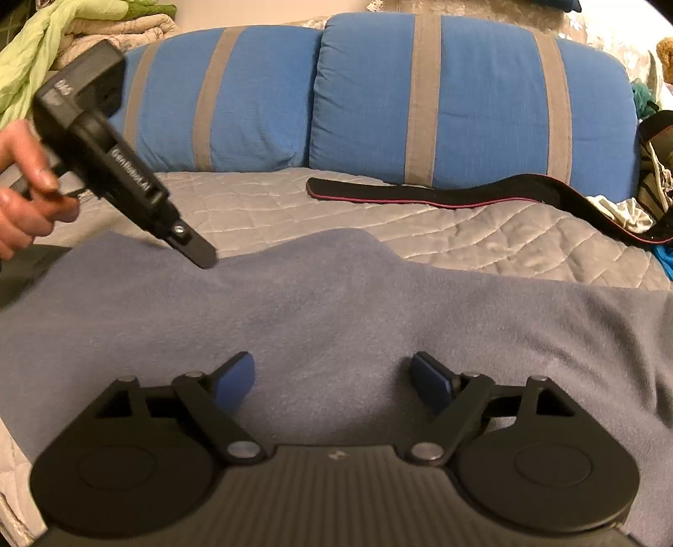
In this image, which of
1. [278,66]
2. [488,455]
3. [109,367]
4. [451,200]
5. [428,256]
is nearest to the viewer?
[488,455]

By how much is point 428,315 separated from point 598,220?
1.189ft

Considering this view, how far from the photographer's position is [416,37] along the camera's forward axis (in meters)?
0.37

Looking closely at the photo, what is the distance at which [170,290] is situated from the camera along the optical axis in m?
0.18

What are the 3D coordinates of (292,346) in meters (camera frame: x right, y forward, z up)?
(-0.021, 0.156, -0.032)

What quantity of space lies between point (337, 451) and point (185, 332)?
0.13m

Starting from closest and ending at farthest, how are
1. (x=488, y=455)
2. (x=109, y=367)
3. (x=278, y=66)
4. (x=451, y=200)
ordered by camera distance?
1. (x=488, y=455)
2. (x=109, y=367)
3. (x=451, y=200)
4. (x=278, y=66)

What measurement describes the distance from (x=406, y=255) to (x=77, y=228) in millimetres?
471

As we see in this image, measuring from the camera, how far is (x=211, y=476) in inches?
1.81

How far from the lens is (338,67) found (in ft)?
1.37

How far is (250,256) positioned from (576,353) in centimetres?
21.6

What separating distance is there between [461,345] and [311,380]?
3.04 inches

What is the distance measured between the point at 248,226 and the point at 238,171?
0.853 feet

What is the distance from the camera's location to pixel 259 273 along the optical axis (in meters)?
0.20

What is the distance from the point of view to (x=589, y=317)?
144mm

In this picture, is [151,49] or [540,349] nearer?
[540,349]

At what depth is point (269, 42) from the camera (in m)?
0.45

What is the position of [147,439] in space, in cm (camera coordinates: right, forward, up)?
(-4.0, 5.3, -3.4)

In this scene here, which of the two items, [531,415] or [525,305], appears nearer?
[531,415]

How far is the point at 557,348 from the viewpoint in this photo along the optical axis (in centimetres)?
13.6

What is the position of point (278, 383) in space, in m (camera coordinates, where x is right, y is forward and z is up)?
(-0.026, 0.138, -0.046)

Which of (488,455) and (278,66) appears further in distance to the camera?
(278,66)

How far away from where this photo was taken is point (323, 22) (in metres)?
0.50
